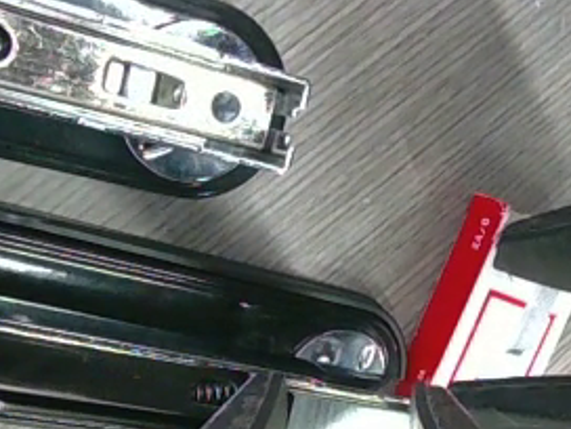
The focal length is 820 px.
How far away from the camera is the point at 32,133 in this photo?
0.14m

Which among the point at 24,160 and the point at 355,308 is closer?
the point at 24,160

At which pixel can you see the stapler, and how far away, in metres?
(3, 327), 0.129 metres

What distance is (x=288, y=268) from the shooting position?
18.2cm

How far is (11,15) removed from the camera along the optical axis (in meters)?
0.12

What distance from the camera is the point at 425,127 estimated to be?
7.47 inches

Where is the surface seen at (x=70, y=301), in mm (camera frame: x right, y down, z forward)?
(-38, 16, 148)

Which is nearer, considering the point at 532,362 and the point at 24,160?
the point at 24,160

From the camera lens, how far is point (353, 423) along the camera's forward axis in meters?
0.16

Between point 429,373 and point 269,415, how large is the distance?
8.1cm

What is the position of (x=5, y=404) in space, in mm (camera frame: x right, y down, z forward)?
(-44, 30, 132)

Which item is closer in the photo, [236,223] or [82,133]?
[82,133]

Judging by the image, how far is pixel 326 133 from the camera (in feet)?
0.58

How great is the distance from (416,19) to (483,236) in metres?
0.05

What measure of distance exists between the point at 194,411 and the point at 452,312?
0.235 feet

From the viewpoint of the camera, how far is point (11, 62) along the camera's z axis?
0.389 ft

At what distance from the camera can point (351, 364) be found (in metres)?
0.18
